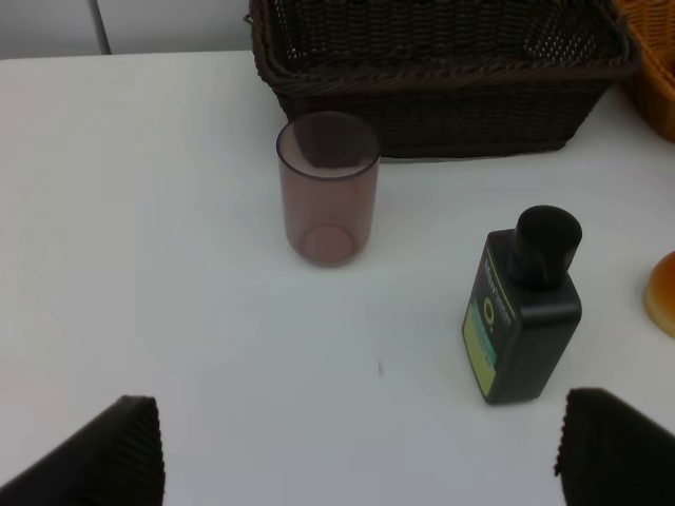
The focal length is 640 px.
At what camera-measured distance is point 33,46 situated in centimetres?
64.1

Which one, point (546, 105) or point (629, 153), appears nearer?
point (546, 105)

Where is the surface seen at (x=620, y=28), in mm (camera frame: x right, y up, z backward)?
(221, 182, -515)

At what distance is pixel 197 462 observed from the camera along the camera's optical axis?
0.376 m

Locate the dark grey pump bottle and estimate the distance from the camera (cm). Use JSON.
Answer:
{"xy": [523, 316], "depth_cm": 33.2}

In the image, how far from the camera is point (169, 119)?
0.572 metres

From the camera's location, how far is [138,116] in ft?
1.882

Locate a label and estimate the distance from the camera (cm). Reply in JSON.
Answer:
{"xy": [485, 334], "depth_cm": 38.5}

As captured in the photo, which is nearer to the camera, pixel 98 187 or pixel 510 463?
pixel 510 463

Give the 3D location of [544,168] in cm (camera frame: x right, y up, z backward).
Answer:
(17.3, 7.6, -55.1)

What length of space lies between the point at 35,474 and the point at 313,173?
1.146ft

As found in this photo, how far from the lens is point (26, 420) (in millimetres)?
389

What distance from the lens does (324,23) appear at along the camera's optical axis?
600 mm

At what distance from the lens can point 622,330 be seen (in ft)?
1.467

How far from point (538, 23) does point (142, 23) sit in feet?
1.257

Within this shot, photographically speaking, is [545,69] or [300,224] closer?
[300,224]

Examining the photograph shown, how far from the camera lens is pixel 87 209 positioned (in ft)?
1.642

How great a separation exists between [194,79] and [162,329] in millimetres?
281

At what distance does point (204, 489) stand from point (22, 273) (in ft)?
0.697
